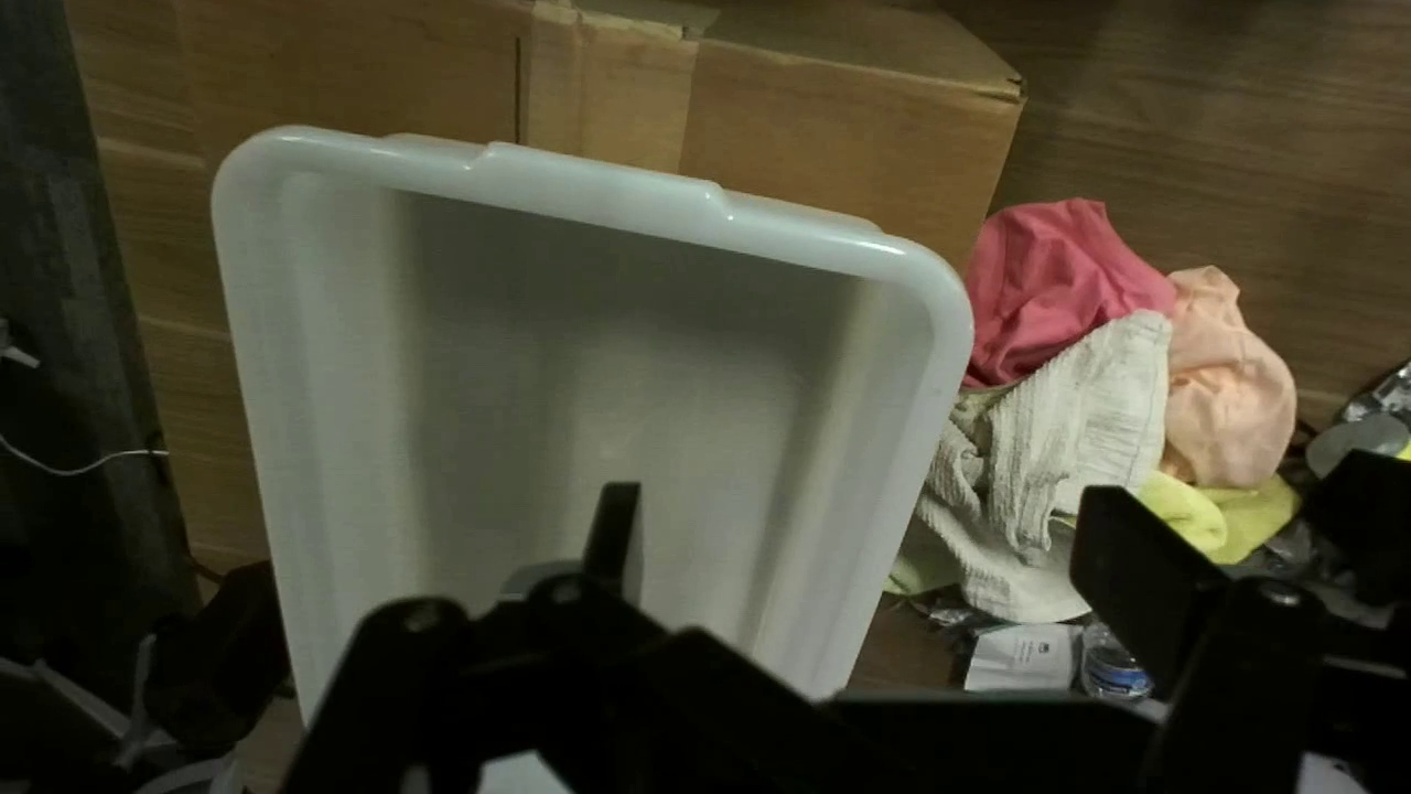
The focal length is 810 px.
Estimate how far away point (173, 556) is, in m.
1.955
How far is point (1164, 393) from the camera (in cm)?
59.1
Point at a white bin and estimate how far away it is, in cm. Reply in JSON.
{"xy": [612, 200], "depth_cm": 26.4}
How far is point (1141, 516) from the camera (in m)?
0.140
